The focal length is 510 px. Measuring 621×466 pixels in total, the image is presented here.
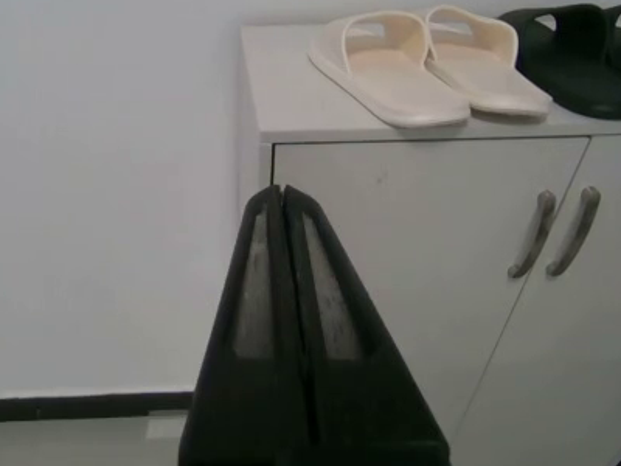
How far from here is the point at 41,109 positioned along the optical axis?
64.8 centimetres

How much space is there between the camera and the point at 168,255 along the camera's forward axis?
82.4 cm

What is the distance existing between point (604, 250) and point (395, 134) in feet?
0.940

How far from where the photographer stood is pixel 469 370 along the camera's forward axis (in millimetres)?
656

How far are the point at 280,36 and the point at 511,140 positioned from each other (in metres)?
0.299

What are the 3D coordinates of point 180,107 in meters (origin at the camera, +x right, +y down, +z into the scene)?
(-0.184, -0.176, 0.686)

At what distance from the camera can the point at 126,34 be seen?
62.2cm

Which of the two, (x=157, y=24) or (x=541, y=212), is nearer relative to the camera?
(x=541, y=212)

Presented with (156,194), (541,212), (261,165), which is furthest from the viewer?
(156,194)

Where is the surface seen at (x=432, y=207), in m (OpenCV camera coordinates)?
(0.108, -0.024, 0.479)

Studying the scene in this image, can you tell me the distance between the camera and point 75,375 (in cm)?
95.6

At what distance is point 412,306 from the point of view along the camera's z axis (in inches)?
22.04

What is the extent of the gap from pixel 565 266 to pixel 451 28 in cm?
26.7

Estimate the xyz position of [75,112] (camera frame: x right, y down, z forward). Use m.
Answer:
(-0.329, -0.168, 0.660)

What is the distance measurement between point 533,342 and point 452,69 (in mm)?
346

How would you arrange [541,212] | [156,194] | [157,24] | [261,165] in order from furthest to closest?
1. [156,194]
2. [157,24]
3. [541,212]
4. [261,165]

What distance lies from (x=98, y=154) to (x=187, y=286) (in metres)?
0.285

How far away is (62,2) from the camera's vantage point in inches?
22.93

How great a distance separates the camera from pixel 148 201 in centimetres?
75.6

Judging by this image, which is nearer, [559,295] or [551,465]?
[559,295]

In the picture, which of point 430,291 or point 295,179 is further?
point 430,291

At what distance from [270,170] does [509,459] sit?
67.0 centimetres

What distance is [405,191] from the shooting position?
1.510 ft
